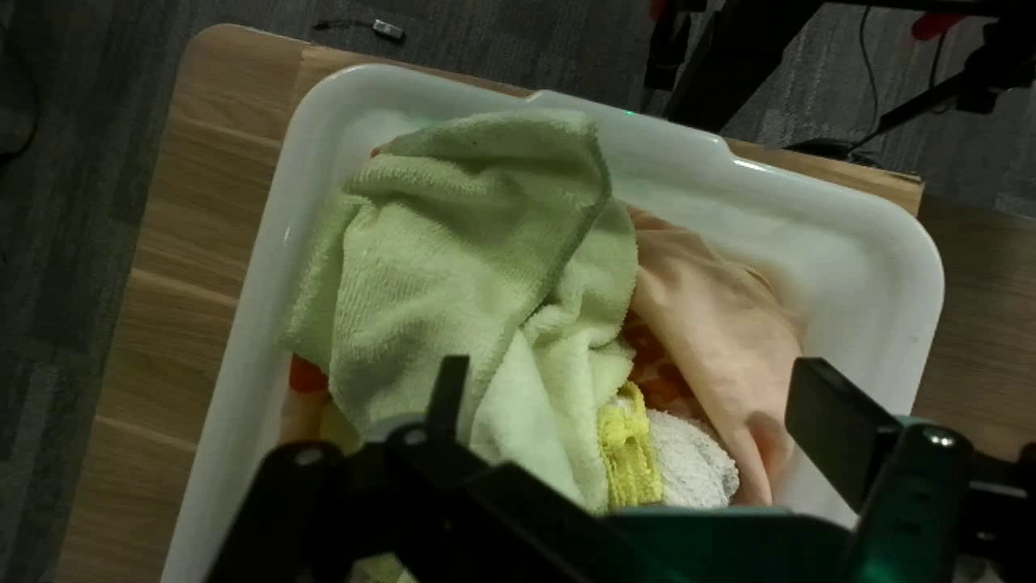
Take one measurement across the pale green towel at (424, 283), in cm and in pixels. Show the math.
True size ~ 14.0 cm
Edges: (308, 263), (623, 318)
Size in the image = sqrt((623 - 308)**2 + (318 - 263)**2) = 320 px
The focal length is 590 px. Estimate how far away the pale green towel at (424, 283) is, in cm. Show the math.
Distance from the camera = focal length * true size / size in the image = 590 * 14.0 / 320 = 25.8 cm
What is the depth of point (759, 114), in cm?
130.7
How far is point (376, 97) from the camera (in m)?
0.248
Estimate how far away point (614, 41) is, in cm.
132.5
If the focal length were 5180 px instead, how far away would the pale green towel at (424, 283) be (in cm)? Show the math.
Distance from the camera = focal length * true size / size in the image = 5180 * 14.0 / 320 = 226.6 cm
